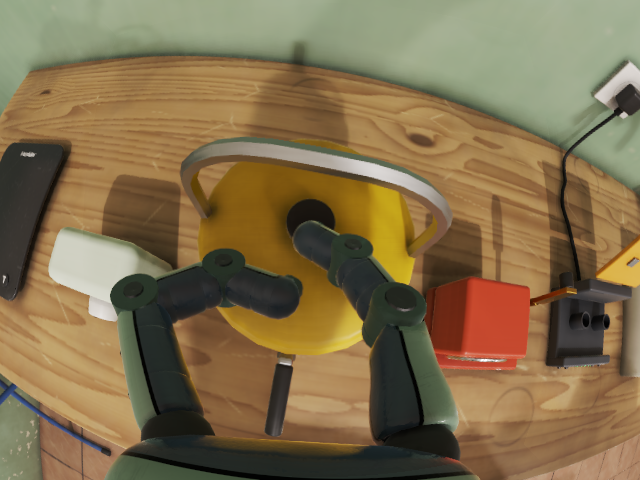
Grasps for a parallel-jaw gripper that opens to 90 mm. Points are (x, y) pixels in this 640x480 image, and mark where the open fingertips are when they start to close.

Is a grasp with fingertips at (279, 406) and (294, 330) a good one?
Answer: No

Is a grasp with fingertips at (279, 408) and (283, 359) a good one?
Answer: No

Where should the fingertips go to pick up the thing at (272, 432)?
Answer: [[257, 383], [304, 392]]

